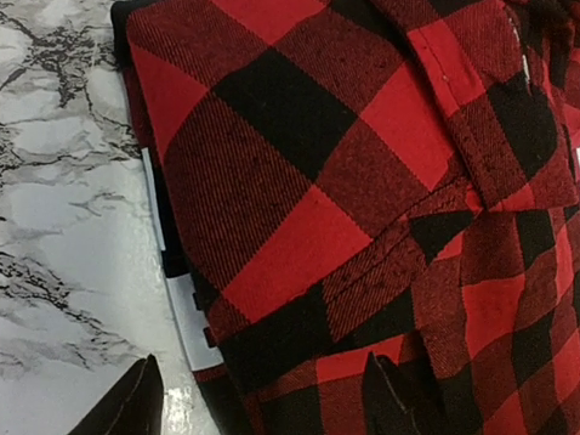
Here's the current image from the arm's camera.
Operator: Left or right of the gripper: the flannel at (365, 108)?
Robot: Right, no doubt.
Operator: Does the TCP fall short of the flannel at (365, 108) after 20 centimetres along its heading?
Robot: no
